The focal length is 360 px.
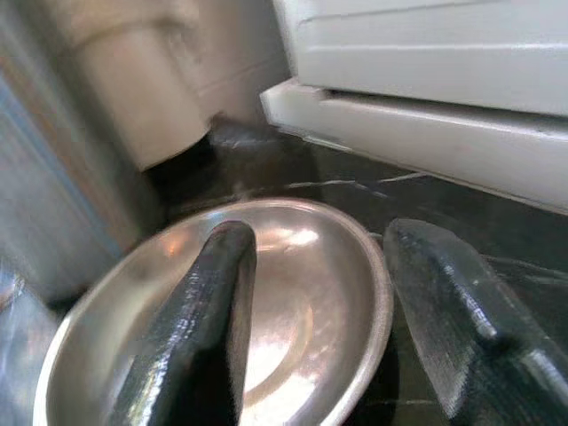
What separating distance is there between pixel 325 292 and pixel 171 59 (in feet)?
1.124

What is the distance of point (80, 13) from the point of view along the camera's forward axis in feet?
1.092

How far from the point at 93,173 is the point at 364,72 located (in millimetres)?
277

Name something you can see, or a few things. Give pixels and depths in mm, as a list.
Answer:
- dish (267, 337): 220 mm

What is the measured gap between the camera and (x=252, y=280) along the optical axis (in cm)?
9.0

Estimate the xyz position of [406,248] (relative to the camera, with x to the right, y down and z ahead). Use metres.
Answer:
(0.029, 0.009, 0.085)

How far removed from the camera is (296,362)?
0.195 metres

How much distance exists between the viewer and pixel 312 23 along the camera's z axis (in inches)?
15.58

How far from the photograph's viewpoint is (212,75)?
22.60 inches

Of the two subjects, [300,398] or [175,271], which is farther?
[175,271]

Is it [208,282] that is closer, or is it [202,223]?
[208,282]

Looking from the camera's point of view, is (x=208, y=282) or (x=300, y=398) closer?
(x=208, y=282)

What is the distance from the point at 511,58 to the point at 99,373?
35.1cm

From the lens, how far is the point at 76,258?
280 mm

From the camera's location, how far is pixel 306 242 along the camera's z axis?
0.243m

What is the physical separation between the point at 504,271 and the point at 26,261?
0.342m

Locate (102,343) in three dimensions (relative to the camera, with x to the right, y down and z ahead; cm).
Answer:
(-11.9, 8.5, 23.0)

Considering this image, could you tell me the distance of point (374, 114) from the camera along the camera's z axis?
38.4 centimetres
